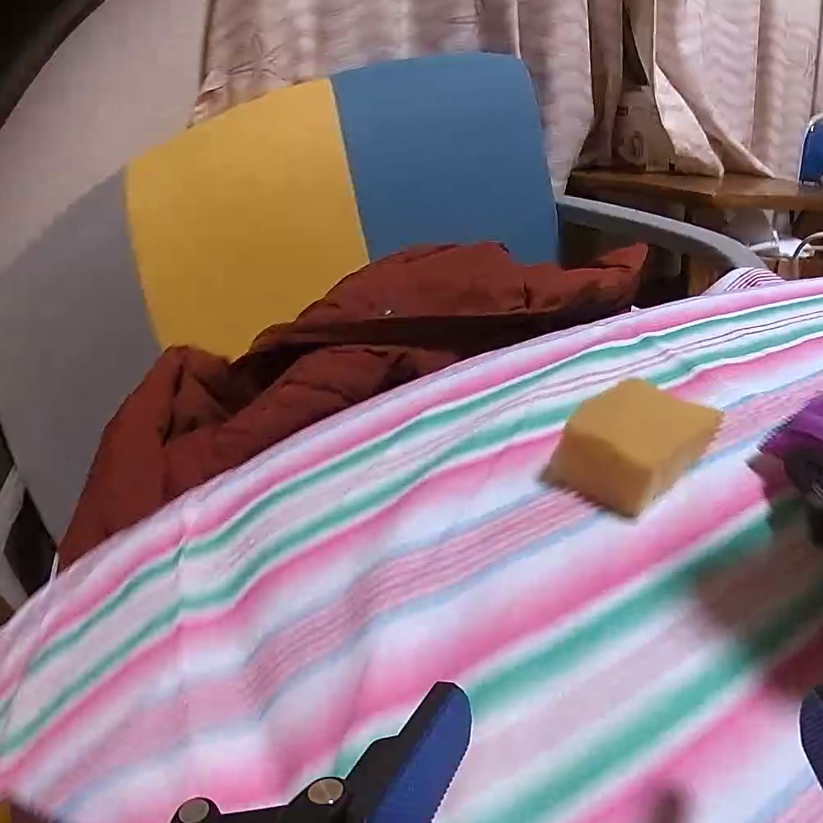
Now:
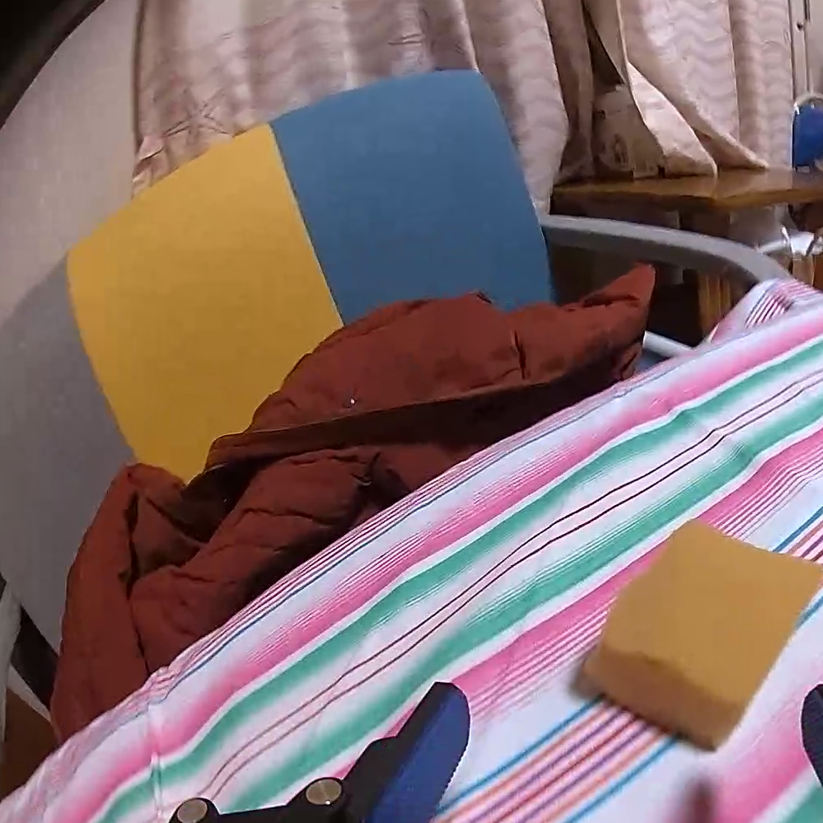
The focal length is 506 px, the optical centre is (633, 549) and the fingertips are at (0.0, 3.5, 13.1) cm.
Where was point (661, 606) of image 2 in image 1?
[606, 411]
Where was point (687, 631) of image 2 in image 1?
[621, 424]
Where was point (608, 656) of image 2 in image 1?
[567, 442]
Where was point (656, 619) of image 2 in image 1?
[602, 417]
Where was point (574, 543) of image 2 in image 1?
[553, 401]
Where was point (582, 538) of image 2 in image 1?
[560, 399]
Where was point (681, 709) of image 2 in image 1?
[612, 480]
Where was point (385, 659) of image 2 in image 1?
[401, 461]
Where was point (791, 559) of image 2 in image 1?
[698, 407]
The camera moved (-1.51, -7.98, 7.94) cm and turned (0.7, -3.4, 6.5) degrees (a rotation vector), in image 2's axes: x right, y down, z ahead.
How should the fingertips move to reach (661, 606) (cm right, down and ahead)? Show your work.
Match in image 1: (606, 411)
Lens distortion: small
Corrected for the turn = (606, 411) rotated by (-0.7, 3.4, -6.5) degrees = (621, 420)
Shift in y = 420 - 606 = -186 px
Pixels from centre = 420 - 549 = -129 px
Depth = (focal length * move down - pixels from centre * move ahead) / shift = (506 * (-7.98) - (-129) * 7.94) / (-186) = (-4037.88 - (-1024.26)) / (-186) = -3013.62 / (-186) = 16.2 cm
Right of the camera = (x - centre x) * depth / focal length = (661 - 633) * 16.2 / 506 = 0.9 cm
Down from the camera = (y - centre y) * depth / focal length = (606 - 549) * 16.2 / 506 = 1.8 cm
Offset = (right, down, depth) - fingertips = (0.9, 1.8, 16.2) - (0.0, 3.5, 13.1) = (0.9, -1.7, 3.1) cm
Would the fingertips close on that exact spot? no
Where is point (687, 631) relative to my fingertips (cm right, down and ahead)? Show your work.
Match in image 1: (621, 424)
Lens distortion: small
Corrected for the turn = (621, 424) rotated by (-0.7, 3.4, -6.5) degrees = (637, 431)
Shift in y = 431 - 631 = -200 px
Pixels from centre = 431 - 549 = -118 px
Depth = (focal length * move down - pixels from centre * move ahead) / shift = (506 * (-7.98) - (-118) * 7.94) / (-200) = (-4037.88 - (-936.92)) / (-200) = -3100.96 / (-200) = 15.5 cm
Right of the camera = (x - centre x) * depth / focal length = (687 - 633) * 15.5 / 506 = 1.7 cm
Down from the camera = (y - centre y) * depth / focal length = (631 - 549) * 15.5 / 506 = 2.5 cm
Offset = (right, down, depth) - fingertips = (1.7, 2.5, 15.5) - (0.0, 3.5, 13.1) = (1.7, -1.0, 2.4) cm
Would the fingertips close on that exact spot? no
